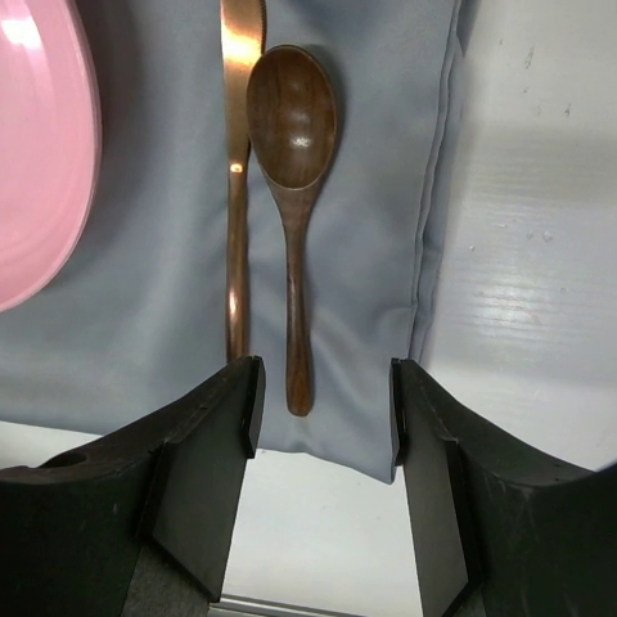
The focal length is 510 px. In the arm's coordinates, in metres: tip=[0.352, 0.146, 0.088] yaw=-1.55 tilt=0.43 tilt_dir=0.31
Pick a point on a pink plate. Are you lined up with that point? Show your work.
Pink plate: at (12, 142)
Spot straight below the gripper: (353, 278)
Gap right in the picture ≈ -0.136 m
Gap up in the picture ≈ 0.054 m
Picture right, in the arm's axes = (cos(yaw), sin(yaw)) = (cos(-1.55), sin(-1.55)) = (0.021, -1.000)
Picture up, in the arm's axes = (-sin(yaw), cos(yaw)) = (1.000, 0.021)
Move = gap right × picture right + gap up × picture up = -0.136 × (0.021, -1.000) + 0.054 × (1.000, 0.021) = (0.051, 0.137) m
Goal = tip + move = (0.352, 0.146) + (0.051, 0.137) = (0.403, 0.283) m
Length of the move = √(0.051² + 0.137²) = 0.146 m
Lined up (within 0.02 m)? 0.146 ≥ 0.02, so no
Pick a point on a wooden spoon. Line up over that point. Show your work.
Wooden spoon: at (291, 102)
Spot straight below the gripper: (353, 278)
Gap right in the picture ≈ -0.019 m
Gap up in the picture ≈ 0.069 m
Picture right, in the arm's axes = (cos(yaw), sin(yaw)) = (cos(-1.55), sin(-1.55)) = (0.021, -1.000)
Picture up, in the arm's axes = (-sin(yaw), cos(yaw)) = (1.000, 0.021)
Move = gap right × picture right + gap up × picture up = -0.019 × (0.021, -1.000) + 0.069 × (1.000, 0.021) = (0.069, 0.020) m
Goal = tip + move = (0.352, 0.146) + (0.069, 0.020) = (0.421, 0.166) m
Length of the move = √(0.069² + 0.020²) = 0.072 m
Already lined up (within 0.02 m)? 0.072 ≥ 0.02, so no
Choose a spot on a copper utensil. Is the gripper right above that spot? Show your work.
Copper utensil: at (248, 19)
Spot straight below the gripper: (353, 278)
Gap right in the picture ≈ -0.035 m
Gap up in the picture ≈ 0.095 m
Picture right, in the arm's axes = (cos(yaw), sin(yaw)) = (cos(-1.55), sin(-1.55)) = (0.021, -1.000)
Picture up, in the arm's axes = (-sin(yaw), cos(yaw)) = (1.000, 0.021)
Move = gap right × picture right + gap up × picture up = -0.035 × (0.021, -1.000) + 0.095 × (1.000, 0.021) = (0.094, 0.037) m
Goal = tip + move = (0.352, 0.146) + (0.094, 0.037) = (0.446, 0.183) m
Length of the move = √(0.094² + 0.037²) = 0.101 m
Lined up (within 0.02 m)? 0.101 ≥ 0.02, so no
